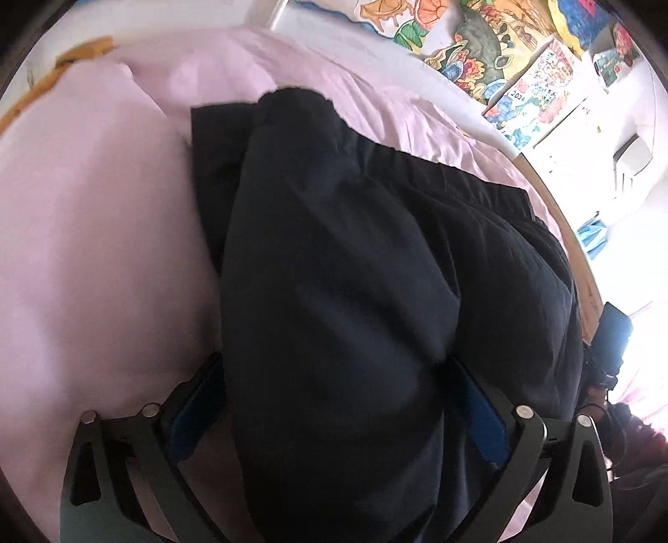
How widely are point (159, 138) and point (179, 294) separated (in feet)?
0.363

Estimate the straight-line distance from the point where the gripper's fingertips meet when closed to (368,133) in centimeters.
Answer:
23.5

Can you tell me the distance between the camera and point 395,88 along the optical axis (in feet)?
1.120

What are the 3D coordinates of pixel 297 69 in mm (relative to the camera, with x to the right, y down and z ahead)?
(-44, -246, 218)

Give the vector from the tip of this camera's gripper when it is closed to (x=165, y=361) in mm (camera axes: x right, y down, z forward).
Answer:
(-69, -2, -47)

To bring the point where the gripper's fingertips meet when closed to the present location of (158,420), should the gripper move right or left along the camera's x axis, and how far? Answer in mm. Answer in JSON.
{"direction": "left", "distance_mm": 53}

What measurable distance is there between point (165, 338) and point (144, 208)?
0.064 m

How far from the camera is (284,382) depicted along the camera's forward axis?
0.068m

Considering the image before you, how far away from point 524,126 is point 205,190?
814mm

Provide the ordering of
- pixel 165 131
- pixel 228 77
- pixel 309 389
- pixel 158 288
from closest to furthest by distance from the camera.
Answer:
1. pixel 309 389
2. pixel 158 288
3. pixel 165 131
4. pixel 228 77

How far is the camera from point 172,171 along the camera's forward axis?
4.47 inches

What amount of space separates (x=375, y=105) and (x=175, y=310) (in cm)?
31.6

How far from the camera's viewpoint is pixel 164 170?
0.110 metres

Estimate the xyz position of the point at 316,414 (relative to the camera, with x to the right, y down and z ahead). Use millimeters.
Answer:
(-5, 38, 66)

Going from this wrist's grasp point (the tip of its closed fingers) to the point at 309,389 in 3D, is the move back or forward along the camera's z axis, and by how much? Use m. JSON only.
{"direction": "back", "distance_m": 0.063}

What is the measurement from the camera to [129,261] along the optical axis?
0.083 meters

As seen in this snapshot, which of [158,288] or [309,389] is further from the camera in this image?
[158,288]

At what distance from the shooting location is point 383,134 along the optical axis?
266 millimetres

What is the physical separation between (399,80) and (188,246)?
1.683 ft

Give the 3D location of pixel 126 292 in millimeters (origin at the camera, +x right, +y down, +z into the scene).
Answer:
(-84, 4, 78)

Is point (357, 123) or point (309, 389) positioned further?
point (357, 123)

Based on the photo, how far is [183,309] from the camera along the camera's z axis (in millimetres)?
95

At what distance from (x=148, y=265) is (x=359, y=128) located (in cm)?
24.2

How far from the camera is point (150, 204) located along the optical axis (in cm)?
9.9

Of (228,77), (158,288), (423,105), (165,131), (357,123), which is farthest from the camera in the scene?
(423,105)

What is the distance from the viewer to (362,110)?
0.822 feet

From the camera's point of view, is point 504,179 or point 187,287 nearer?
point 187,287
